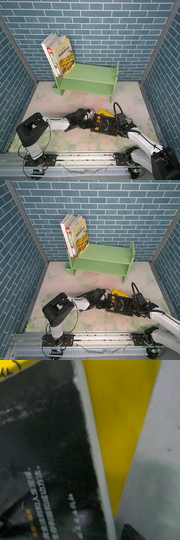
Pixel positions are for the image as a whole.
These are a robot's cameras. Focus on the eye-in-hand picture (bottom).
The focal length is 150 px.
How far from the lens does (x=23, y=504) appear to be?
7.8 centimetres

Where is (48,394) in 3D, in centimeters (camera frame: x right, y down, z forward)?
(-1.8, -2.2, 6.1)

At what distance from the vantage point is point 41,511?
0.076 m

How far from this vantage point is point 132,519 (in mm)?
104

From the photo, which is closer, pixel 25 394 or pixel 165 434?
pixel 25 394

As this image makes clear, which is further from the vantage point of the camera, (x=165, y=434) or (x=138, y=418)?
(x=165, y=434)

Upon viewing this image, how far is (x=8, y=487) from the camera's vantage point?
0.077 m

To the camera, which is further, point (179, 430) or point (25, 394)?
point (179, 430)

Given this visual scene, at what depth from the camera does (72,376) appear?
0.057 meters

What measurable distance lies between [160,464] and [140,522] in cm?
3.7

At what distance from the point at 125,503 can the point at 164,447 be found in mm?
39

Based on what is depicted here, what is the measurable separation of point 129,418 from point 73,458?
0.099 ft

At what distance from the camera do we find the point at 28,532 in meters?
0.081

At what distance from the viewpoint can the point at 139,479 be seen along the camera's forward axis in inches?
3.87

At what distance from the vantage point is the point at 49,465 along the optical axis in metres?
0.069

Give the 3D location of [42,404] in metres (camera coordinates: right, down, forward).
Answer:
(-0.021, -0.019, 0.062)

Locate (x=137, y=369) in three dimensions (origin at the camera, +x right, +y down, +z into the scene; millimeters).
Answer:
(18, -31, 66)

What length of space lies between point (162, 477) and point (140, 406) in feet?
0.150

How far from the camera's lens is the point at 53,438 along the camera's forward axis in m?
0.065

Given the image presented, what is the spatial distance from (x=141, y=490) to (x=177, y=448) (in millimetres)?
29
